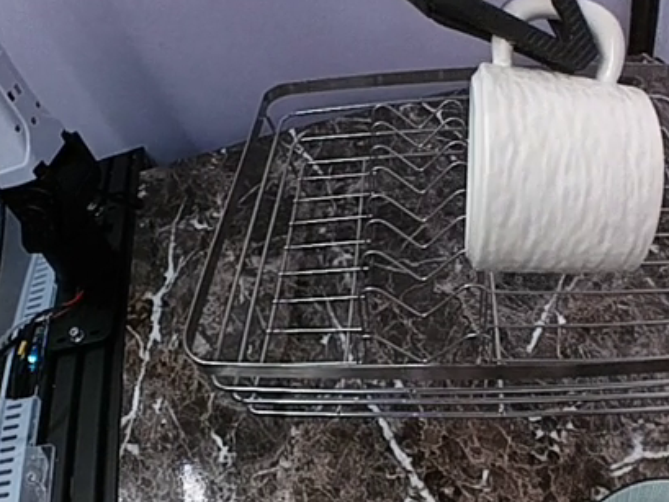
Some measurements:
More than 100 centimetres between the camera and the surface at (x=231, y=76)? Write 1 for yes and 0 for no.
0

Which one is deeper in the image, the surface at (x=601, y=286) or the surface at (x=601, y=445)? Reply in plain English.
Of the surface at (x=601, y=445) and the surface at (x=601, y=286), the more distant from the viewpoint is the surface at (x=601, y=286).

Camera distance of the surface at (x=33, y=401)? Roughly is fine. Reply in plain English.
From where the picture was taken, the surface at (x=33, y=401) is about 43 centimetres away.

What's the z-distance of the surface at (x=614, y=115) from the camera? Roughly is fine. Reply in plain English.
The surface at (x=614, y=115) sits 21 centimetres from the camera.

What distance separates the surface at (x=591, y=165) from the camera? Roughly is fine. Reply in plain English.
In this image, the depth of the surface at (x=591, y=165) is roughly 21 centimetres.

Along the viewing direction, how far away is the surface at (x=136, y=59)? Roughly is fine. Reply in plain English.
The camera is separated from the surface at (x=136, y=59) by 60 centimetres.

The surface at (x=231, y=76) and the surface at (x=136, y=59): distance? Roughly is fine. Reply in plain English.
The estimated distance from the surface at (x=136, y=59) to the surface at (x=231, y=76) is 12 centimetres.

